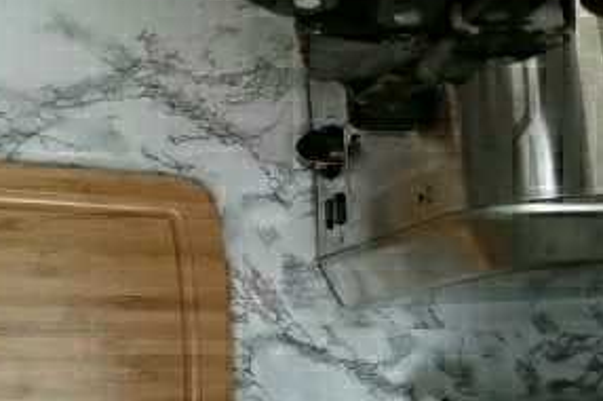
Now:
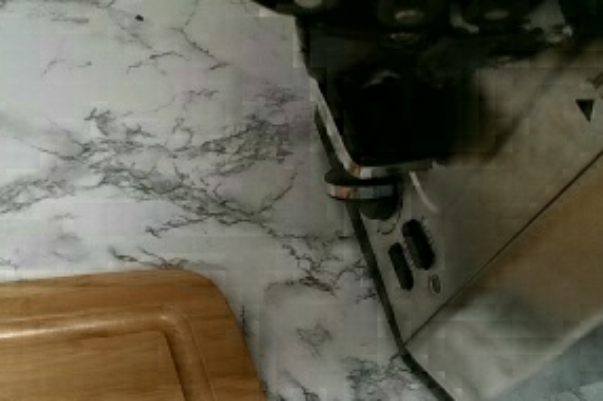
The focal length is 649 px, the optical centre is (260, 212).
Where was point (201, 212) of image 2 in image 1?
[209, 131]
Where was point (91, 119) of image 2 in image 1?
[141, 39]
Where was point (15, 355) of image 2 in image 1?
[76, 218]
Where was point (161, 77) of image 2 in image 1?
[198, 9]
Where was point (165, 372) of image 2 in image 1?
[167, 246]
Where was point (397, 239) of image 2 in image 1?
[331, 196]
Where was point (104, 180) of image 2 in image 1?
[144, 93]
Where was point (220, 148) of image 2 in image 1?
[232, 81]
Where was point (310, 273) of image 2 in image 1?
[276, 191]
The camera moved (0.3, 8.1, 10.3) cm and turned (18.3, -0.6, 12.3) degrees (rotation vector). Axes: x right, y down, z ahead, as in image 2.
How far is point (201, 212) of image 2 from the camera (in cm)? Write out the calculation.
Match in image 1: (209, 131)
Lens distortion: small
Without the rotation = (209, 131) rotated by (-18.3, 0.6, -12.3) degrees = (221, 351)
Parallax in y = 351 − 212 = 139 px
Pixels from centre = 351 − 212 = 139 px
Depth = (focal length × move down − pixels from centre × move ahead) ÷ parallax = (649 × 8.1 − 139 × 10.3) ÷ 139 = (5256.9 − 1431.7) ÷ 139 = 3825.2 ÷ 139 = 27.5 cm
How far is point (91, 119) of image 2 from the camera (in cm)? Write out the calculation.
Match in image 1: (141, 39)
Lens distortion: small
Without the rotation = (141, 39) rotated by (-18.3, 0.6, -12.3) degrees = (140, 276)
Parallax in y = 276 − 119 = 157 px
Pixels from centre = 276 − 212 = 64 px
Depth = (focal length × move down − pixels from centre × move ahead) ÷ parallax = (649 × 8.1 − 64 × 10.3) ÷ 157 = (5256.9 − 659.2) ÷ 157 = 4597.7 ÷ 157 = 29.3 cm
